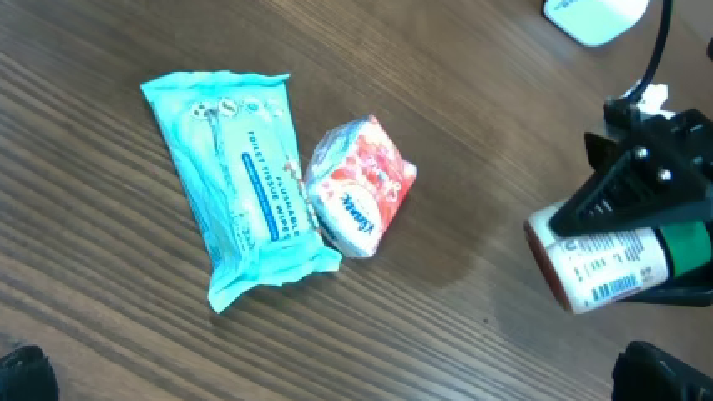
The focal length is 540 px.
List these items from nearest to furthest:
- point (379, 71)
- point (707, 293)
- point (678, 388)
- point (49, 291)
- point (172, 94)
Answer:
point (678, 388), point (49, 291), point (172, 94), point (707, 293), point (379, 71)

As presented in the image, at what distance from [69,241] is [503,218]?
30.5 centimetres

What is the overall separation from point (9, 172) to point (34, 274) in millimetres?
49

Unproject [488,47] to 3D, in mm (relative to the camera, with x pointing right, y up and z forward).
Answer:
(113, 132, 466)

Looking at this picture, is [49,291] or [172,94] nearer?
[49,291]

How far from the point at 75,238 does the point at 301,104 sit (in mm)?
155

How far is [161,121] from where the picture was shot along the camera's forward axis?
276 millimetres

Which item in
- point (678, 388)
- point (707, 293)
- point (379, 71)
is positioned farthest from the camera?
point (379, 71)

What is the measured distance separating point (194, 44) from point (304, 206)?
0.120 metres

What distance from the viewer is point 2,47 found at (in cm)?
25.4

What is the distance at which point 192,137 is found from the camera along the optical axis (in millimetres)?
271

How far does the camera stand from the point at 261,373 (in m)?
0.291

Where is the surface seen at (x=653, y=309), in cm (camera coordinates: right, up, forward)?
(27.5, -10.1, 51.3)

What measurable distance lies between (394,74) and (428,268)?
142mm

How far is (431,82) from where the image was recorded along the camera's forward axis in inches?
16.38

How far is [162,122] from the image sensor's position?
276 millimetres

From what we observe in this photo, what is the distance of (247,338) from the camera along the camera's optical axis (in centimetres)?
29.1

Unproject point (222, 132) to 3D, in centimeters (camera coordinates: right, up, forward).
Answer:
(-6.9, 3.5, 27.6)

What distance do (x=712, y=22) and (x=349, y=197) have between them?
648 millimetres

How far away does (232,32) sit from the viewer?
32.8 centimetres

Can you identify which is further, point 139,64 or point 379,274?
point 379,274

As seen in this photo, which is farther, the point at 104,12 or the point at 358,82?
the point at 358,82

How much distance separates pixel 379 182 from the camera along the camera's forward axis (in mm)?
322
